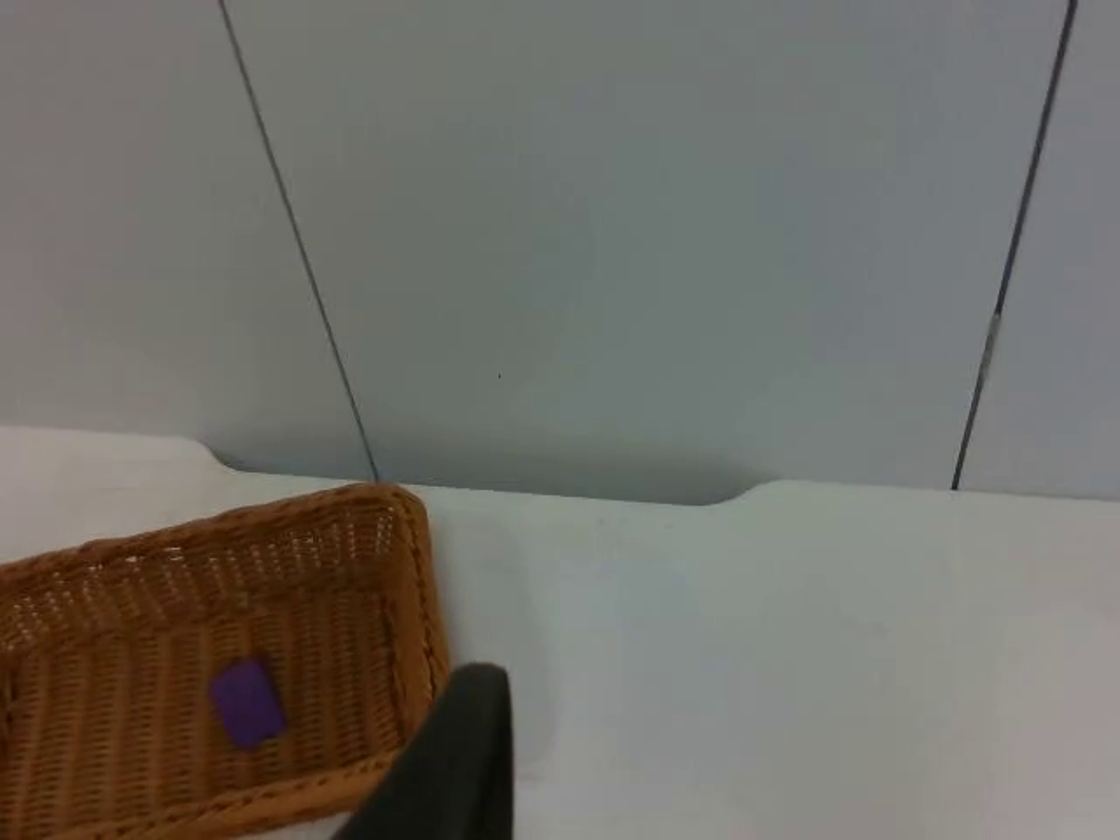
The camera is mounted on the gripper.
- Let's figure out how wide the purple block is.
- 0.032 meters
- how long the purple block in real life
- 0.047 meters
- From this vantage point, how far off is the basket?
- 0.605 meters
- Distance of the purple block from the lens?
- 0.599 meters
